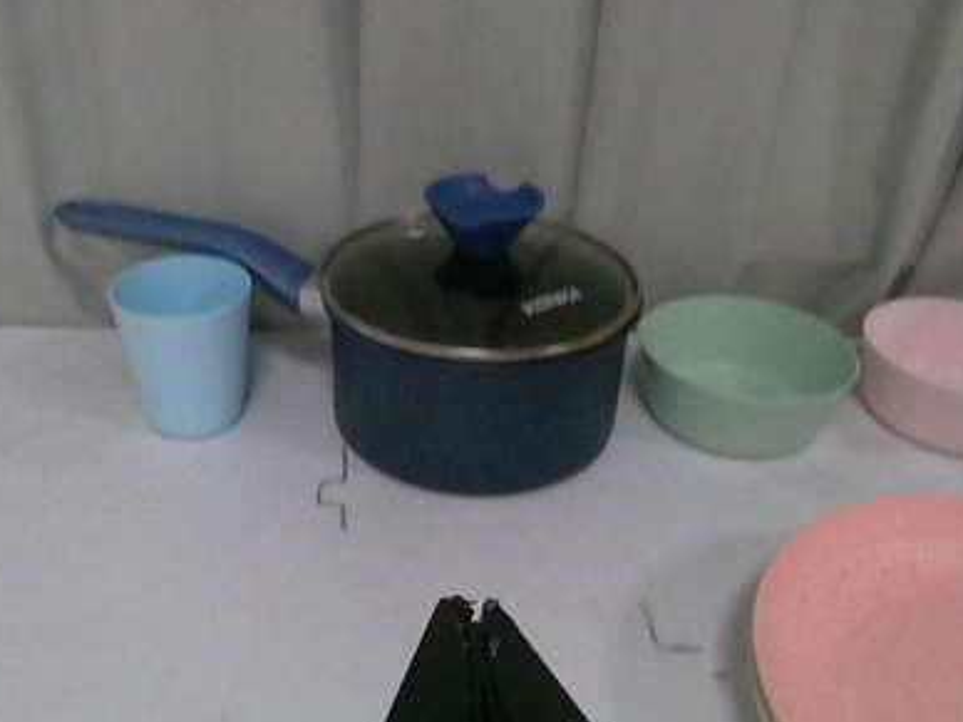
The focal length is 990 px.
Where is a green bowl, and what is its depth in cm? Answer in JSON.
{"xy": [748, 373], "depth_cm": 60.2}
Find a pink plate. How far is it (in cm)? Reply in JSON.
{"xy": [951, 646], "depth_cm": 41.2}
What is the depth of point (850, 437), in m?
0.56
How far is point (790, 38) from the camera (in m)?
0.52
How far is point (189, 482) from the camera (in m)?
0.53
